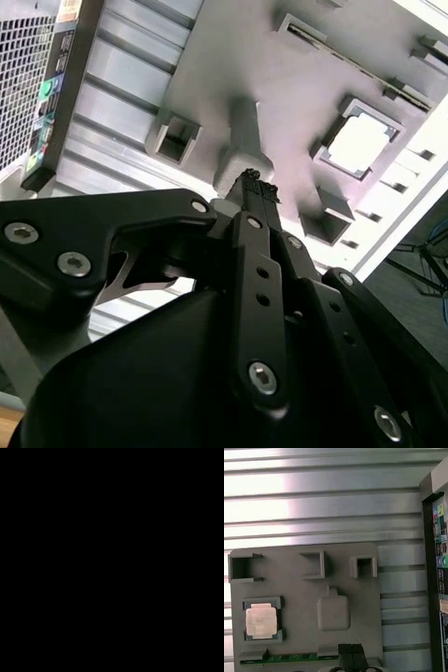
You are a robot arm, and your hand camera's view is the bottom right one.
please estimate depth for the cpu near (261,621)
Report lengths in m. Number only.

0.339

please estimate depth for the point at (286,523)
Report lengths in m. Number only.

0.366

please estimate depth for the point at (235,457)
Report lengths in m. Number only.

0.367

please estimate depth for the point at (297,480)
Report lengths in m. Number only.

0.367

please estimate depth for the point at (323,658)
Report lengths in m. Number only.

0.334

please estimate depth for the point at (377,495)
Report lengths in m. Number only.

0.368

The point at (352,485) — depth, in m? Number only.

0.368

